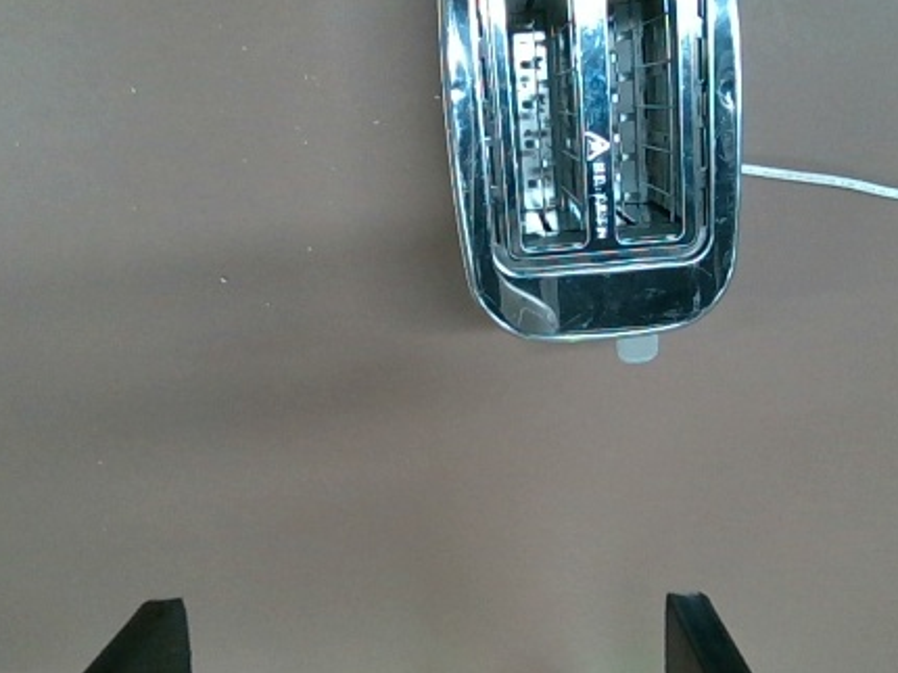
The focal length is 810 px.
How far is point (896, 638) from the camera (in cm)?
70.1
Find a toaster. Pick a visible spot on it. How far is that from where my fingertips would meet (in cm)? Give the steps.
Where the fingertips would meet: at (428, 611), depth ≈ 16.4 cm
Toaster: at (592, 95), depth ≈ 42.4 cm
Ahead = object depth − fingertip depth = 42.4 − 16.4 = 26.0 cm
Right of the fingertips ≈ 6.9 cm
Down from the fingertips ≈ -17.6 cm
Distance = √(ahead² + right² + down²) = √(26.0² + 6.9² + (-17.6)²) = 32.1 cm
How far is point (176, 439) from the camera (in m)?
0.667
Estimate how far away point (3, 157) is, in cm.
61.1
